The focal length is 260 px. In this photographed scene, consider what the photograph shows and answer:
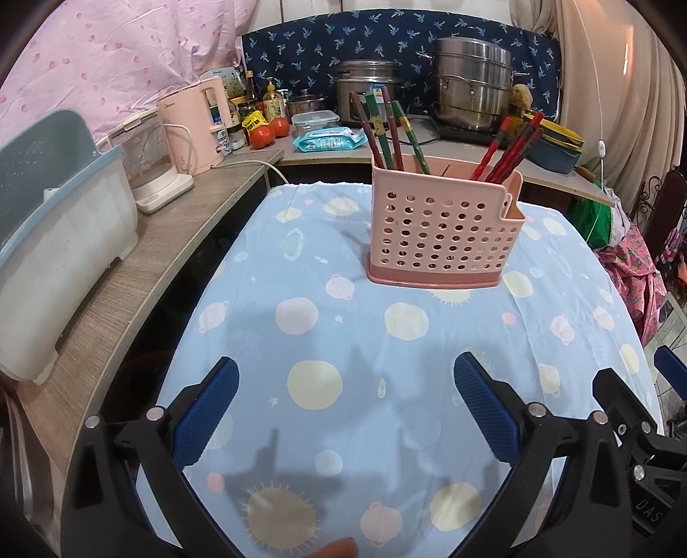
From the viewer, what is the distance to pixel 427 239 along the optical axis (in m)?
0.274

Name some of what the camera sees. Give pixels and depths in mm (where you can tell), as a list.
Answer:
- blue planet-print cloth (344, 344): 268 mm
- clear kettle (146, 168)
- pink perforated utensil holder (442, 228): 262 mm
- wooden counter (129, 275): 304 mm
- dish rack (56, 241)
- pink kettle (198, 125): 503 mm

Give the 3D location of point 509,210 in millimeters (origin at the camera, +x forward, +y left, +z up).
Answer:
(282, -211, 86)

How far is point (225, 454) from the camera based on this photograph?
0.185m

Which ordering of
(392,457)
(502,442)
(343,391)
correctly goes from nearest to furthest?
(502,442) < (392,457) < (343,391)

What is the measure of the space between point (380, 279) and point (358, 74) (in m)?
0.770

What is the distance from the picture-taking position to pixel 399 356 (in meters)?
0.255

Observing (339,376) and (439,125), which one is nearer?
(339,376)

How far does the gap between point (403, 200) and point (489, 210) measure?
0.309 ft

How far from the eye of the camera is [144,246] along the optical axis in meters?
0.356

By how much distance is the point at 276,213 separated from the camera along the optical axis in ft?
1.474

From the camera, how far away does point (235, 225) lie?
49.6 centimetres

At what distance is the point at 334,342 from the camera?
0.885ft

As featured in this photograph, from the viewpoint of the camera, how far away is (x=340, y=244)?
0.379 metres

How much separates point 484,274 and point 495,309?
0.156 ft

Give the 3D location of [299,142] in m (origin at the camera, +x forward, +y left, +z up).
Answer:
(0.649, 0.122, 0.373)

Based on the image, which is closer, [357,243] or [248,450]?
[248,450]

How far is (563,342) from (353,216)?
0.372 metres
